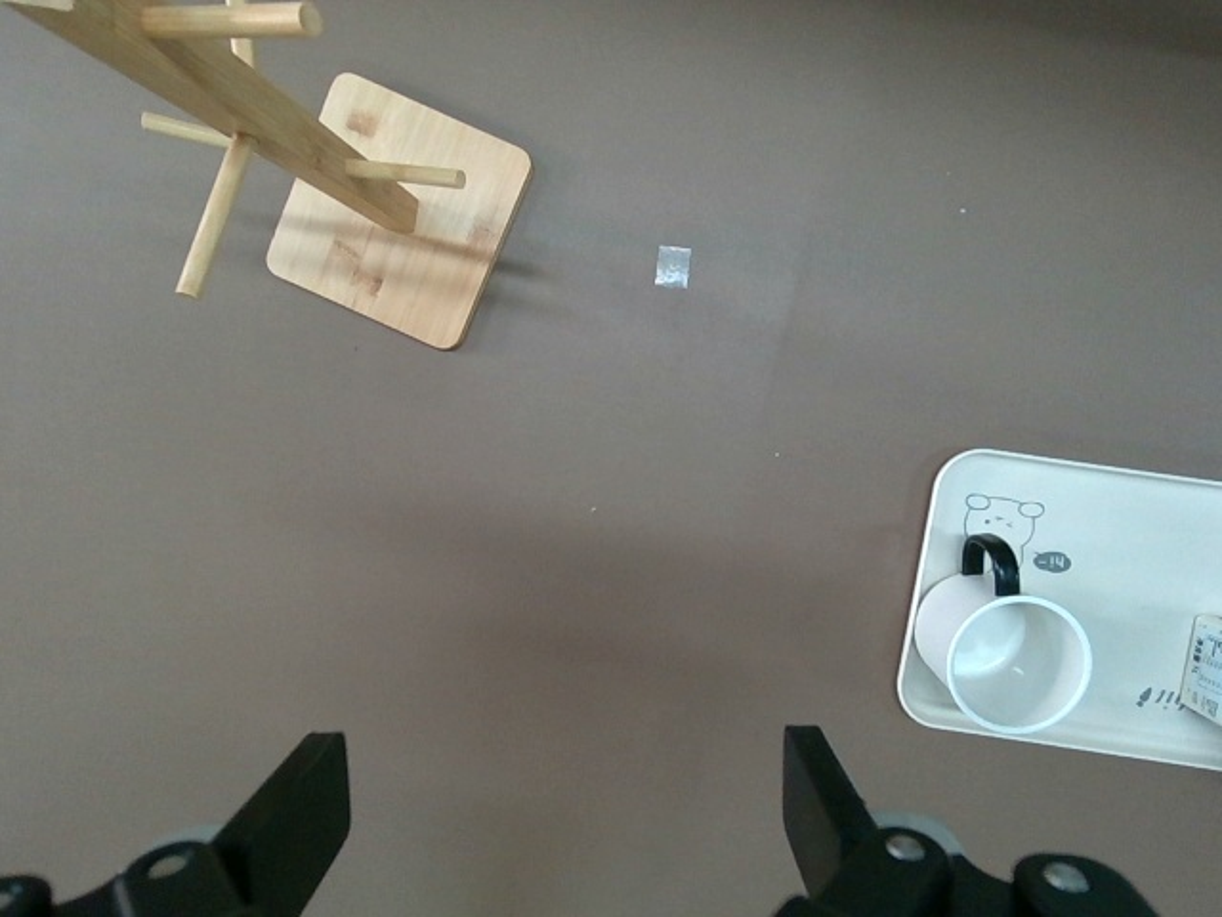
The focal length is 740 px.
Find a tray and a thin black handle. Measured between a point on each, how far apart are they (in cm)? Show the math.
Tray: pixel (1114, 543), depth ≈ 55.5 cm
Thin black handle: pixel (978, 545), depth ≈ 53.7 cm
Offset across the image ≈ 11.3 cm
Depth offset = 55.5 − 53.7 = 1.8 cm
Total distance = √(offset across the image² + depth offset²) = √(11.3² + 1.8²) = 11.4 cm
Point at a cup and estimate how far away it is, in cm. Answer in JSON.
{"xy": [1007, 650], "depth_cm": 56.7}
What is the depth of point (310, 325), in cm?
56.9
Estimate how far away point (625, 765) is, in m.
0.590
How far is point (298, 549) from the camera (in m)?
0.586
